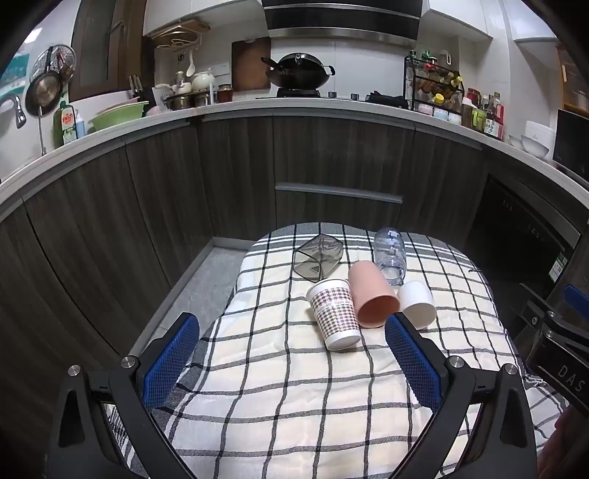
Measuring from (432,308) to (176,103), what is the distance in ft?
5.432

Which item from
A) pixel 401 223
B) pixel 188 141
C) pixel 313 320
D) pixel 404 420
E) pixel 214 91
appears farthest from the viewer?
pixel 214 91

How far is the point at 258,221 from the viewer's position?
1154 mm

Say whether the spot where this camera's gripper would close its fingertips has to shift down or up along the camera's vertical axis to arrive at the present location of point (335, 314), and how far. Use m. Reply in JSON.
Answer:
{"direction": "down", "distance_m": 0.053}

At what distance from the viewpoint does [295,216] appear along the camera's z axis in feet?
3.588

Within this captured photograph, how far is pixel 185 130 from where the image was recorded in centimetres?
81.7

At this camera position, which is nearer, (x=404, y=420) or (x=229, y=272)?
(x=404, y=420)

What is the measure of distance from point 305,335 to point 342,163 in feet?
2.565

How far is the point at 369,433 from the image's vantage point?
204 millimetres

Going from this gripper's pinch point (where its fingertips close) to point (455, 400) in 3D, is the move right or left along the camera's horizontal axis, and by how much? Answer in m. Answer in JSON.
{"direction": "right", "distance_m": 0.049}

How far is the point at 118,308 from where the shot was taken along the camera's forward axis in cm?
58.7

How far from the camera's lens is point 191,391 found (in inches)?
9.59

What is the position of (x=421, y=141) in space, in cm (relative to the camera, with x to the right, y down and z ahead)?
(53.9, -45.8, 75.9)

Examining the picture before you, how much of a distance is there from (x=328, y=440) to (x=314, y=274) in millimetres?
309

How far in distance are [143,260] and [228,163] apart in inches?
22.89

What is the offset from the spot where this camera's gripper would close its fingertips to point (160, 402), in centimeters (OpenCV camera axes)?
(-4.9, 2.2, -7.1)

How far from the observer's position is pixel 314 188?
3.259 feet

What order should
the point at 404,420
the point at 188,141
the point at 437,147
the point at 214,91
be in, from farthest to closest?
the point at 214,91 > the point at 188,141 > the point at 437,147 > the point at 404,420

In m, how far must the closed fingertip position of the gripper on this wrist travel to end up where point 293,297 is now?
0.274

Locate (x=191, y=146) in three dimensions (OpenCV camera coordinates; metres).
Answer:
(-0.469, -0.486, 0.897)

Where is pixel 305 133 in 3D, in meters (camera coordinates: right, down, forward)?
(0.053, -0.487, 0.850)

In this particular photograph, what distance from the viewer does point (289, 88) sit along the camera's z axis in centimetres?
93.0

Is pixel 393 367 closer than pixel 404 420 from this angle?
No

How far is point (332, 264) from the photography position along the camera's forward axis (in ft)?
1.480

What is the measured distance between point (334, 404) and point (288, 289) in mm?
225

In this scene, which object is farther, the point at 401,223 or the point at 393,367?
the point at 401,223

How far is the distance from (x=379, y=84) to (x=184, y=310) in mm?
1673
